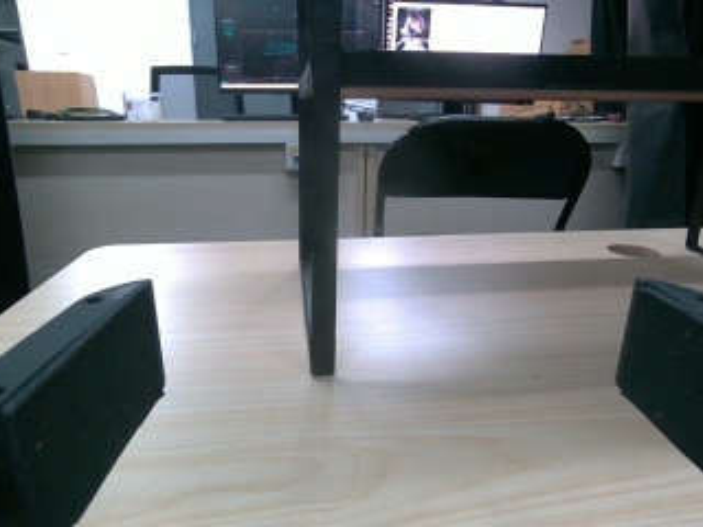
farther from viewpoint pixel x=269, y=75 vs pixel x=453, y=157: pixel x=269, y=75
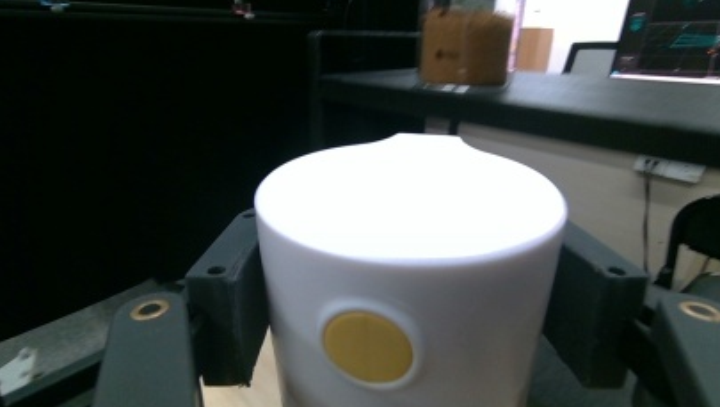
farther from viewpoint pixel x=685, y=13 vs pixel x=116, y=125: pixel x=685, y=13
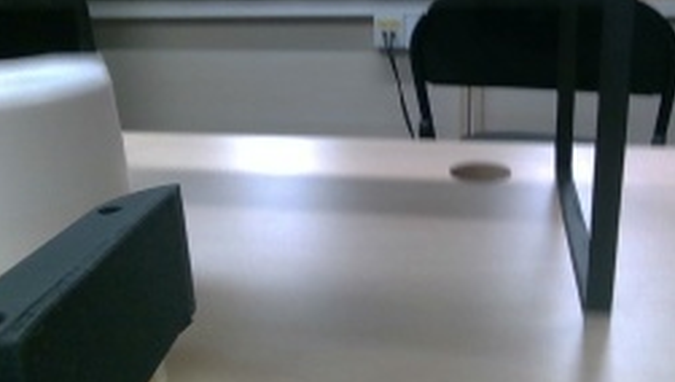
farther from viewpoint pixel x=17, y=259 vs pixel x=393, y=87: pixel x=393, y=87
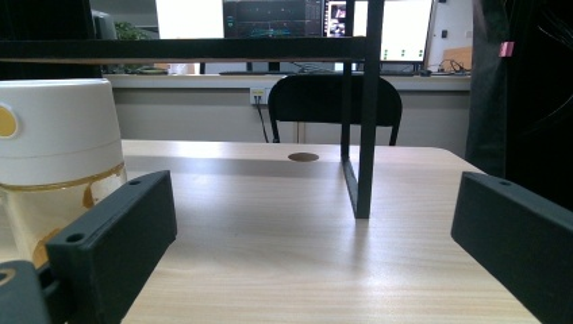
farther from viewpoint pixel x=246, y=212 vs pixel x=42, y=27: pixel x=42, y=27
